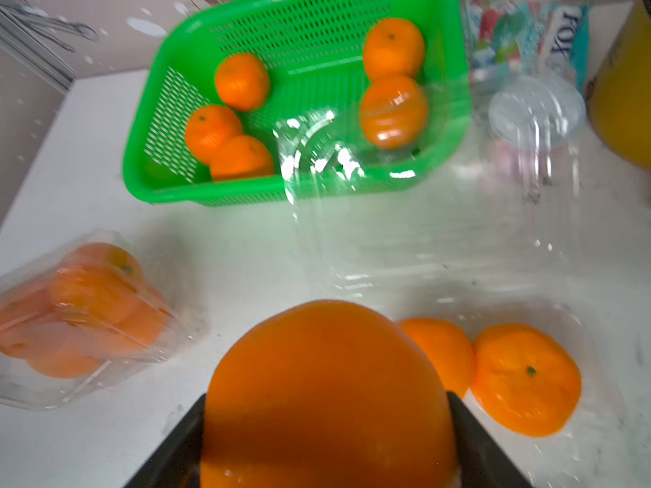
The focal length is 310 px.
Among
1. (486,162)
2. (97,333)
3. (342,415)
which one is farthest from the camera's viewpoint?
(486,162)

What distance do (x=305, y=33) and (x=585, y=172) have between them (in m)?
0.365

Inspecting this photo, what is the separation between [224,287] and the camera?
1.256ft

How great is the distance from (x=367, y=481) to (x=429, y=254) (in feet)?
0.915

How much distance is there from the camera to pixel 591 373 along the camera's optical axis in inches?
10.09

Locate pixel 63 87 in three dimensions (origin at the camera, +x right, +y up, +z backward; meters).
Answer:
(-0.570, 0.320, -0.665)

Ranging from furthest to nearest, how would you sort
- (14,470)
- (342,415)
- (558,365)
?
(14,470) > (558,365) > (342,415)

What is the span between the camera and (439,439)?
7.5 centimetres

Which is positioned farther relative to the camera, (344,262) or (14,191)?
(14,191)

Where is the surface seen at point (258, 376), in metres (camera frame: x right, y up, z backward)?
(-0.016, -0.030, -0.077)

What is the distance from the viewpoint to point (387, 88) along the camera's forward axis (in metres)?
0.323

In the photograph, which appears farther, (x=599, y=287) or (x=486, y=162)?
(x=486, y=162)

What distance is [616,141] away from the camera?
0.285m

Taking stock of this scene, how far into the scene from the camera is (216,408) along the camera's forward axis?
0.257 feet

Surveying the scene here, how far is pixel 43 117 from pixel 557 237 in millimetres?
924

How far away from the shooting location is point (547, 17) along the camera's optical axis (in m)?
0.332

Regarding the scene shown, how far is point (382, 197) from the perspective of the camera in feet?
1.176

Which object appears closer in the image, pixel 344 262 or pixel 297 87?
pixel 344 262

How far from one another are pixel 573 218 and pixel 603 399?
14.6 cm

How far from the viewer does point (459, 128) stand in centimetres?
25.2

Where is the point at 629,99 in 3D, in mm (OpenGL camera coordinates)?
(254, 113, -251)

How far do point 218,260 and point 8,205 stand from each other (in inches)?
21.04

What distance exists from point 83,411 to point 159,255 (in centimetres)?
19.3
